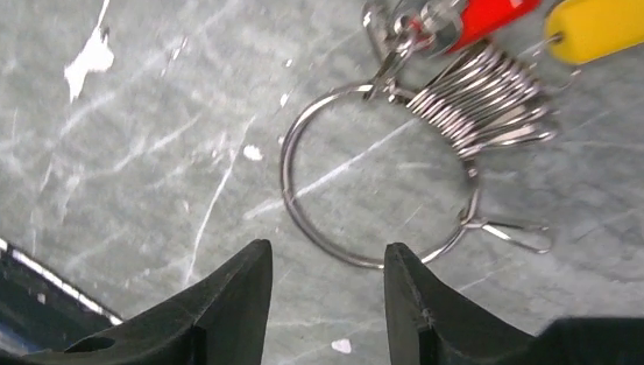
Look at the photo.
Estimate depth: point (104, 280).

about 27.7cm

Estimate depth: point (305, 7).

about 19.2cm

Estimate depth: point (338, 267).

about 23.4cm

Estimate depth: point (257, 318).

about 12.3cm

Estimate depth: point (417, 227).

about 21.5cm

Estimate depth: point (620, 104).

about 17.5cm

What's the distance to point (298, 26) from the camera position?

about 19.6cm

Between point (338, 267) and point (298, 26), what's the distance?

about 10.8cm

